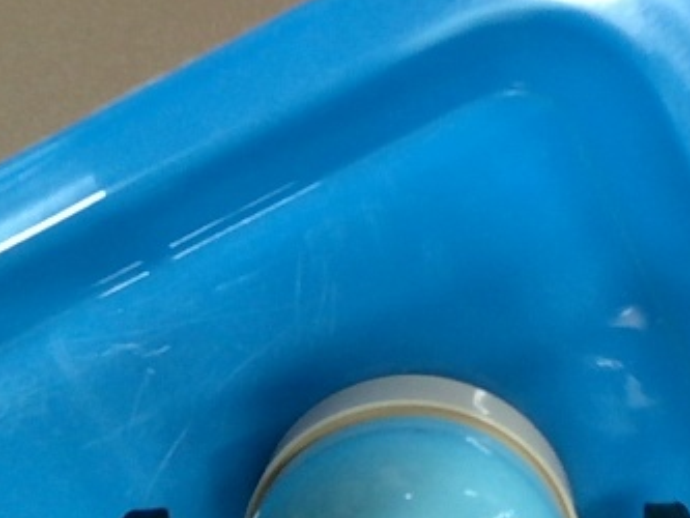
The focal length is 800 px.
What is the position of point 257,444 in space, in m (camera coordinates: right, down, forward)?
(-0.016, 0.036, 0.161)

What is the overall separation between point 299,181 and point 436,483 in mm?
57

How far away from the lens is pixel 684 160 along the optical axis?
11.7 cm

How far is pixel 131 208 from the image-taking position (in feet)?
0.42

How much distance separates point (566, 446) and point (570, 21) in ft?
0.27

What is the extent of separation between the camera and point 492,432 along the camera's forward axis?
0.456 ft

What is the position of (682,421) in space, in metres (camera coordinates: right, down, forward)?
(0.064, 0.031, 0.146)

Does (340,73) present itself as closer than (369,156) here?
Yes

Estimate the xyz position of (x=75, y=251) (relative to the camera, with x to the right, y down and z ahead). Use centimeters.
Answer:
(-4.3, -0.1, 13.7)

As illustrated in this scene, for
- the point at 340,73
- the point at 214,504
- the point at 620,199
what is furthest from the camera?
the point at 214,504

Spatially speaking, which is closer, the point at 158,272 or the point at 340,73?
the point at 340,73

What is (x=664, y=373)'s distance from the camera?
0.14 m

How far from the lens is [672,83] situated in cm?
11.3

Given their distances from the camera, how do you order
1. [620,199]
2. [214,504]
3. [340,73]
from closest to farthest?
[340,73] → [620,199] → [214,504]

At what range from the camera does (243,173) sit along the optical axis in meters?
0.13

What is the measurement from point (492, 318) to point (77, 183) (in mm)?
75

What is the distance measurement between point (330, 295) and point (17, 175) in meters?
0.06

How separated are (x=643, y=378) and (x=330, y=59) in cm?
8.3

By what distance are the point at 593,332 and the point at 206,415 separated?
7.6 centimetres

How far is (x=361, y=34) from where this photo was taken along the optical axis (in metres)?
0.11

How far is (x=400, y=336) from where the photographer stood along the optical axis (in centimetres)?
15.3

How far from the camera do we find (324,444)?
0.471ft

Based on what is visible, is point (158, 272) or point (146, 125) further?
point (158, 272)
